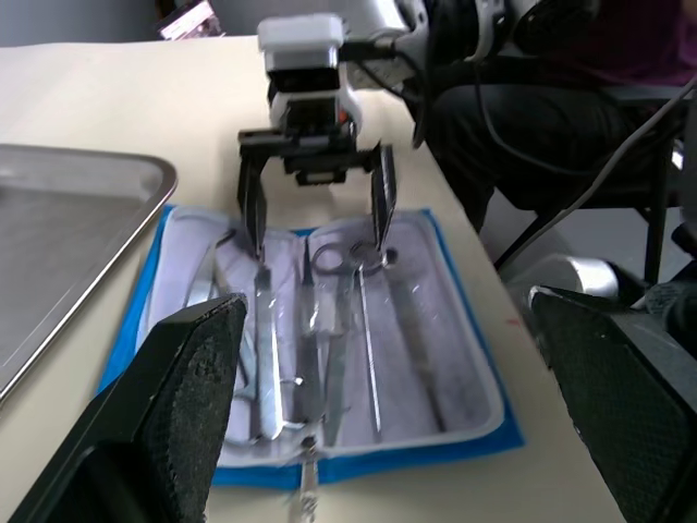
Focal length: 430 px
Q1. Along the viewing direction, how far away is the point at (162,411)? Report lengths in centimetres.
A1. 6.0

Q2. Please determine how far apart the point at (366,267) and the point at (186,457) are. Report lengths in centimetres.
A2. 19.7

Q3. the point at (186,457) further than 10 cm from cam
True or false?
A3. False

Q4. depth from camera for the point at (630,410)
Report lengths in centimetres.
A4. 6.7

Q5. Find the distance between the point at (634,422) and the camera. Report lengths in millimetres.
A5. 66

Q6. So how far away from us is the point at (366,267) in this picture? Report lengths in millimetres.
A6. 258

